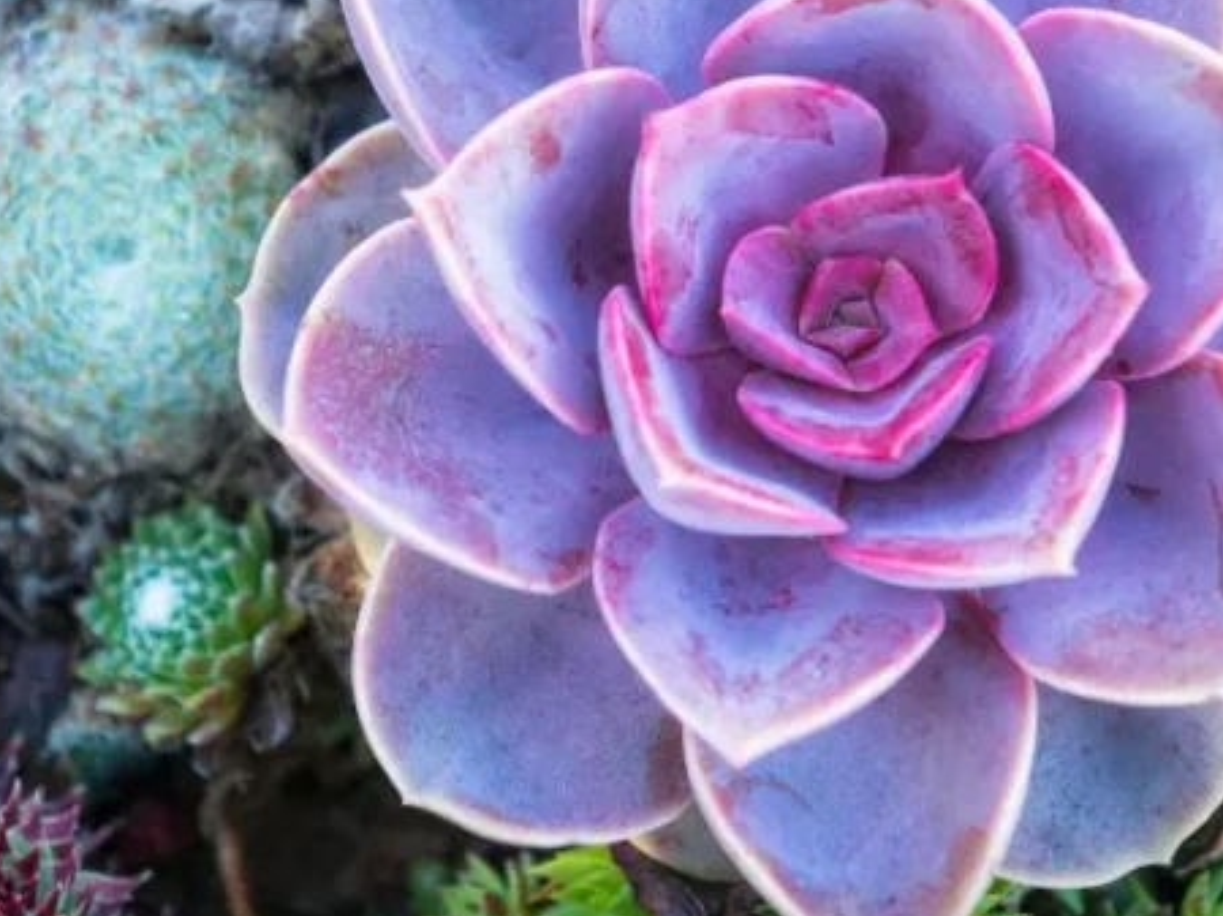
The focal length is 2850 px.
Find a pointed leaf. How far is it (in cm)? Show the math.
Location: (438, 428)
Edges: (319, 294), (580, 577)
Size in the image = √((580 - 319)² + (577 - 294)²) = 385 px
Real size ≈ 4.1 cm
Distance = focal length · real size / size in the image = 2850 · 4.1 / 385 = 30.4 cm
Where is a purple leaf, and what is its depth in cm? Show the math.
Location: (544, 229)
Edges: (525, 390), (569, 77)
Size in the image = √((569 - 525)² + (390 - 77)²) = 316 px
Real size ≈ 3.2 cm
Distance = focal length · real size / size in the image = 2850 · 3.2 / 316 = 28.9 cm
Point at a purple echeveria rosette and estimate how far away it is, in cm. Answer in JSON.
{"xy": [846, 322], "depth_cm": 30.2}
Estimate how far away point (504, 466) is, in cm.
30.4
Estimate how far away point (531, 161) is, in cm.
29.1
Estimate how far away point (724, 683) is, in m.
0.28
